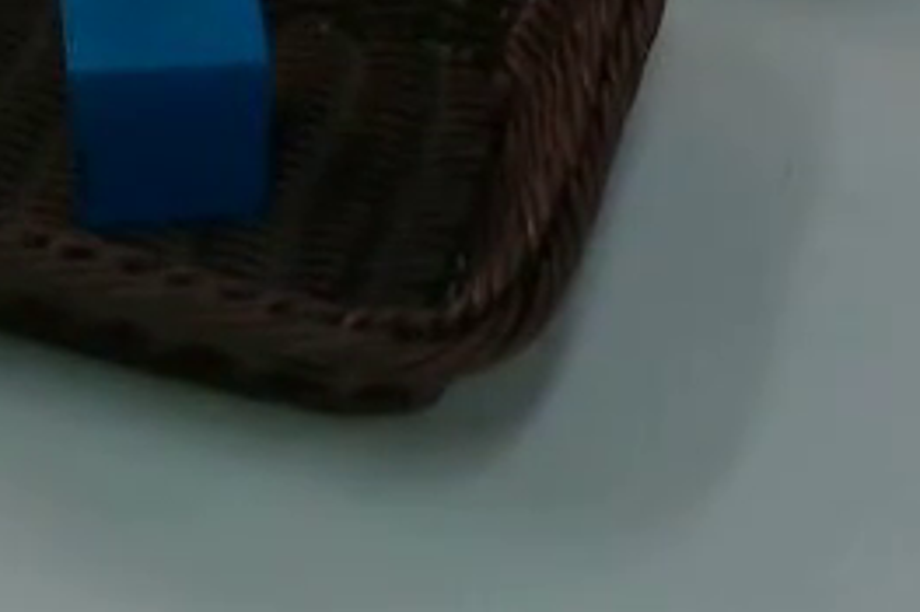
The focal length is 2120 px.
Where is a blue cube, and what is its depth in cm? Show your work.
Location: (169, 57)
Opposite edges: (67, 92), (269, 78)
Span in the image = √((269 − 67)² + (92 − 78)²) = 202 px
True span ≈ 4.9 cm
Distance = focal length × true span ÷ span in the image = 2120 × 4.9 ÷ 202 = 51.4 cm
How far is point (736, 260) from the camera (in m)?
0.553
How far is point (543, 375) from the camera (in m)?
0.526
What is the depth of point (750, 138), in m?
0.586
